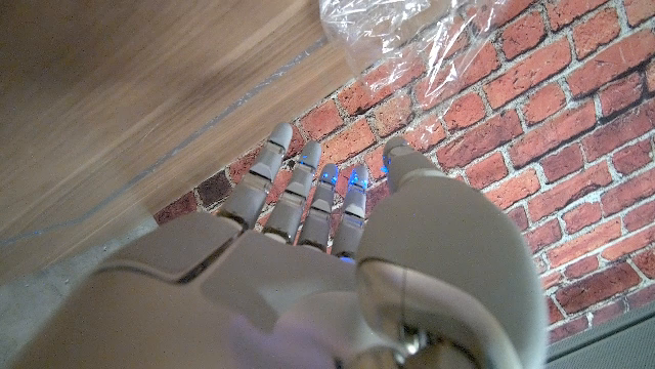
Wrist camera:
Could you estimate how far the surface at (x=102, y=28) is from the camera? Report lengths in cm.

10.1 cm

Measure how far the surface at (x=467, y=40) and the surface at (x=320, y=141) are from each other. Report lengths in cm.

35.6 cm

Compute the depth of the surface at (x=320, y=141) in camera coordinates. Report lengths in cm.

51.2 cm

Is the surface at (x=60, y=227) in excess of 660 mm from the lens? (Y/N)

N

